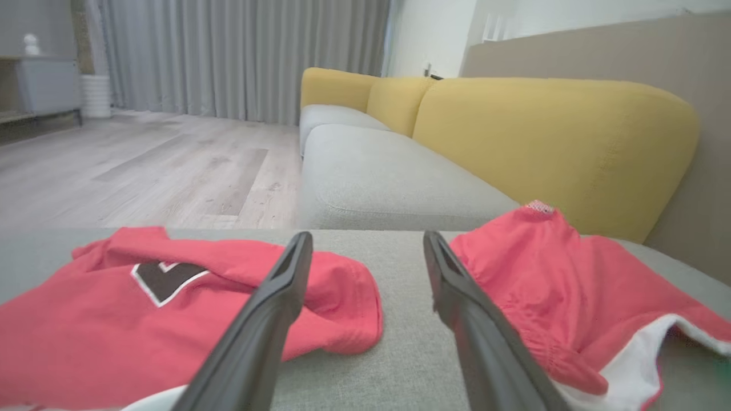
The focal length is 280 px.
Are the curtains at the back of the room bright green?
No, they are grey.

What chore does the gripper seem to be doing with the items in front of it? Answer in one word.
Laundry

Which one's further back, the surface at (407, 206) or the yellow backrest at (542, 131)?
yellow backrest at (542, 131)

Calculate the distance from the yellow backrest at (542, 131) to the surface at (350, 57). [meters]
3.01

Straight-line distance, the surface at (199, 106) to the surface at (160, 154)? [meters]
1.67

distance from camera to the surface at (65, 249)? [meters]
0.27

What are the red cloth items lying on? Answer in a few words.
A grey sofa seat

